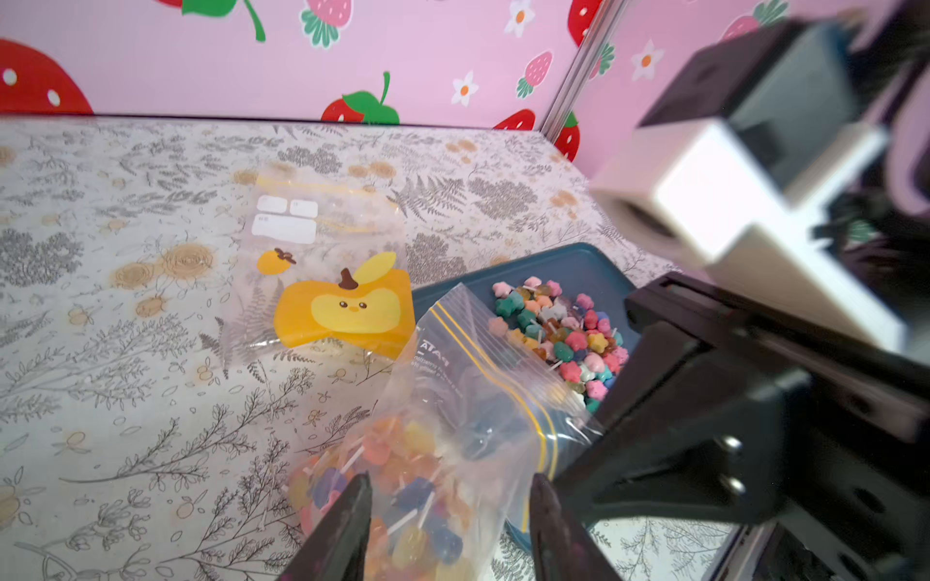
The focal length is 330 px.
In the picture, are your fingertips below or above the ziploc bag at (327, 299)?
below
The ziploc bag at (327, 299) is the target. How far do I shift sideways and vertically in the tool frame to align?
left 11.8 cm, down 4.9 cm
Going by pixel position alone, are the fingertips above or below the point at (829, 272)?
below
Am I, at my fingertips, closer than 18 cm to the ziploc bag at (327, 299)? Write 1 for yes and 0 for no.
0
